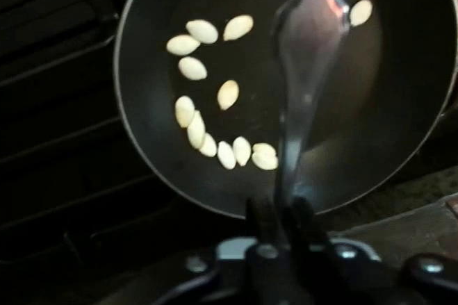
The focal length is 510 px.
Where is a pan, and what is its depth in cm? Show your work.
Location: (390, 80)
Opposite edges: (114, 73), (455, 73)
Size in the image = 455 - 114 = 341 px
Physical size ≈ 20.0 cm
Depth = focal length · physical size / size in the image = 510 · 20.0 / 341 = 29.9 cm
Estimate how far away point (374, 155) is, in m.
0.34
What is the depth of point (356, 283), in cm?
11.3
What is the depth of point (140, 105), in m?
0.32
